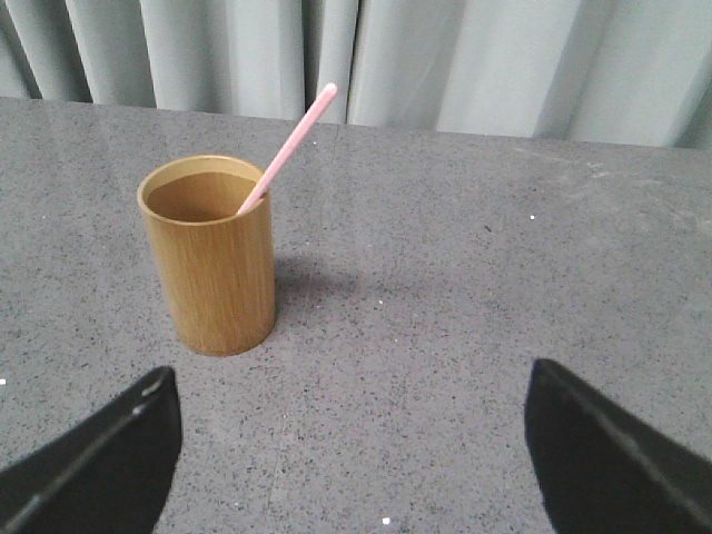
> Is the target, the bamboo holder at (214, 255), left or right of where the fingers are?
left
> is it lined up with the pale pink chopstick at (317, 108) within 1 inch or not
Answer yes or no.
no
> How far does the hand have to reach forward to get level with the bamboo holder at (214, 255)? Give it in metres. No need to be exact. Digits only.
0.22
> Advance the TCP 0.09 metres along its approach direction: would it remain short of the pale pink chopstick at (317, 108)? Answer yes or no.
yes
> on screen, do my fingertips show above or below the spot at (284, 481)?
above
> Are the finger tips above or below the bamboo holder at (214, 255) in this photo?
below
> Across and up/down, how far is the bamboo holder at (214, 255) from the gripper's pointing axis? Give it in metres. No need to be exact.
left: 0.09 and down: 0.05
